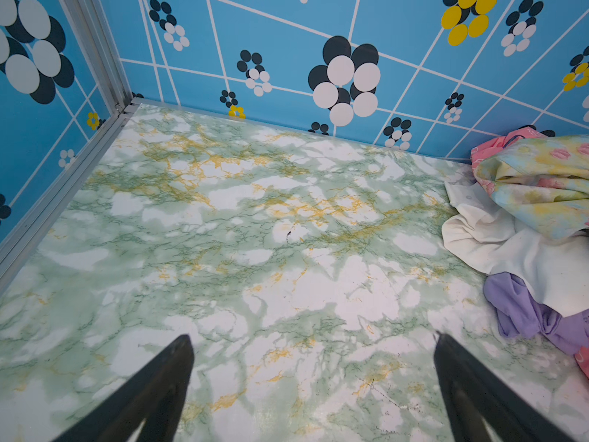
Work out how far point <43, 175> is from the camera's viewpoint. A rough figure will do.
42 cm
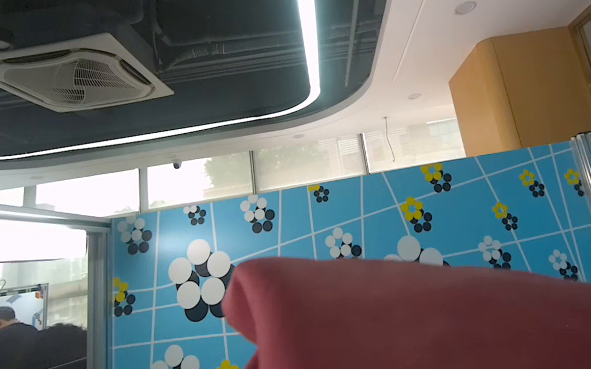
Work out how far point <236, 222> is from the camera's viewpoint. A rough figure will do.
88 cm
